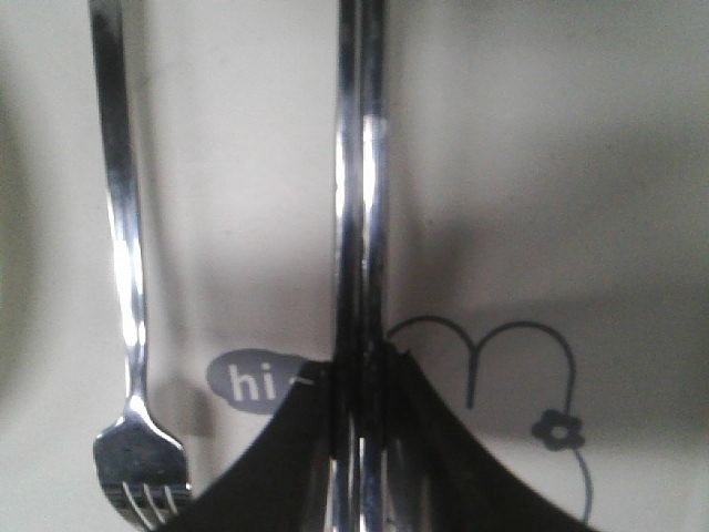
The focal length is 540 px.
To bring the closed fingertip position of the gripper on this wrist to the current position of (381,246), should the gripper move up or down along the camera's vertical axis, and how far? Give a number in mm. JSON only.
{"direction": "up", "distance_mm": 33}

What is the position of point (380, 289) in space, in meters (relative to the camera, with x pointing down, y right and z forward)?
(0.008, 0.007, 0.124)

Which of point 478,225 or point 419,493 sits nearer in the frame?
point 419,493

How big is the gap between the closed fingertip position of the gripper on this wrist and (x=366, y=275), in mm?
28

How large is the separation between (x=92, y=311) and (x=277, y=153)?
64 mm

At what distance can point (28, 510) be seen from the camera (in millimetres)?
160

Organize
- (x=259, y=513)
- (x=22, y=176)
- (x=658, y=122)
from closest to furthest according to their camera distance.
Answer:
(x=259, y=513) → (x=658, y=122) → (x=22, y=176)

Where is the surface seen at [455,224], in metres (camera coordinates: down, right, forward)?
(-0.006, 0.023, 0.122)

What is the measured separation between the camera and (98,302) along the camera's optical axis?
0.138 m

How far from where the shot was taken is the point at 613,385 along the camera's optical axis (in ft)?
0.416

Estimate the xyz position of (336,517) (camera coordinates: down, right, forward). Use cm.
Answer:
(6.1, -0.3, 12.7)

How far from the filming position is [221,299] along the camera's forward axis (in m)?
0.134

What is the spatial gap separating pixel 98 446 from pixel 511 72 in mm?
127

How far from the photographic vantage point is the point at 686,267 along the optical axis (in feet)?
0.387

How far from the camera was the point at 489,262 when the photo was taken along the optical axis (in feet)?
0.404

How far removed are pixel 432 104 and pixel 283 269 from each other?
0.051 m

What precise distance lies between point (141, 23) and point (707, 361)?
0.145 metres

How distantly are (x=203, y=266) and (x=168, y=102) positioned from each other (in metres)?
0.038

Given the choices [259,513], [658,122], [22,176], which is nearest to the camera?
[259,513]

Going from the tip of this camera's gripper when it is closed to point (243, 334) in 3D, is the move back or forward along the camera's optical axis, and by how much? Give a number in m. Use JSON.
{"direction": "forward", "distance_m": 0.019}

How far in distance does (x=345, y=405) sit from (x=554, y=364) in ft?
0.162

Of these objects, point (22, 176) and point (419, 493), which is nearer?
point (419, 493)

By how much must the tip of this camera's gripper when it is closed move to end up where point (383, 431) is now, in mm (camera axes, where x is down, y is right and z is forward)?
(7, 4, 2)

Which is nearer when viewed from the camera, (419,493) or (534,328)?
(419,493)

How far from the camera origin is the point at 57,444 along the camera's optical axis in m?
0.152

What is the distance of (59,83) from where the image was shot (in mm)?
125

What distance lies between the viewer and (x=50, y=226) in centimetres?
13.5
